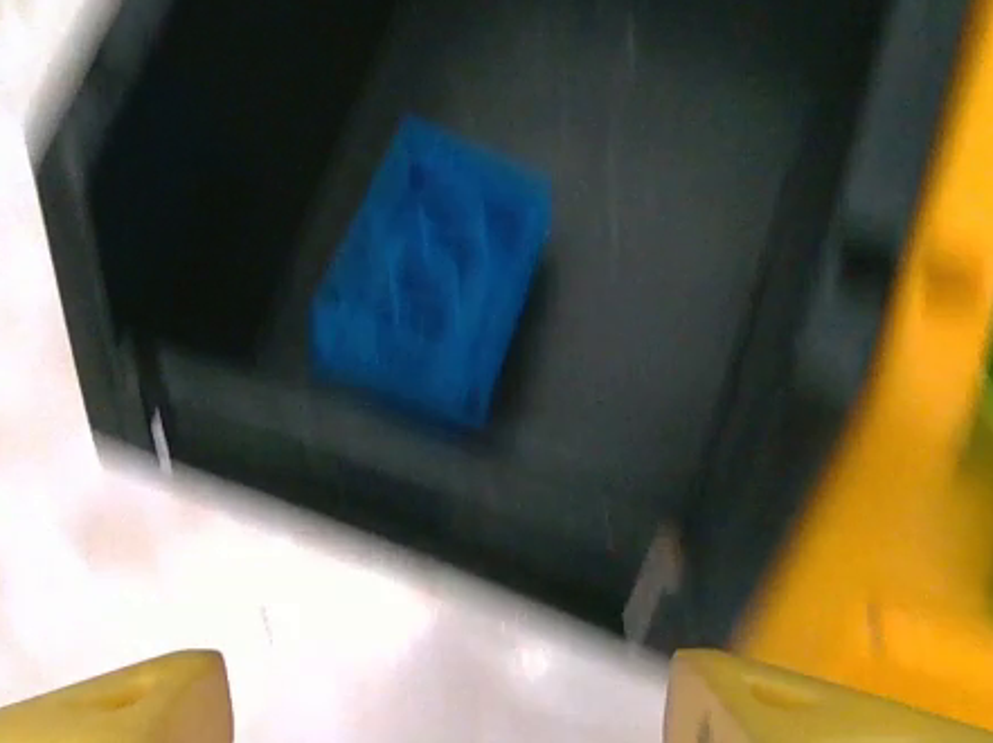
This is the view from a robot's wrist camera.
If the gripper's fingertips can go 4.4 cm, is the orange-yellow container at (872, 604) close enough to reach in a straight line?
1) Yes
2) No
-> 2
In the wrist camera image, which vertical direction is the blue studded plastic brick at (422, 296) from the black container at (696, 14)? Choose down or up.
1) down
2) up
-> 1
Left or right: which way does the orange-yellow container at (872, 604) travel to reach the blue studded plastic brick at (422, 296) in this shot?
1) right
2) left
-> 2
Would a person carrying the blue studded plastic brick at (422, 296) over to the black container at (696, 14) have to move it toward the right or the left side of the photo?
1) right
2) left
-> 1
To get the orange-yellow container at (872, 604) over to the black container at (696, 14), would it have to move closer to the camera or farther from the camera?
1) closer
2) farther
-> 2
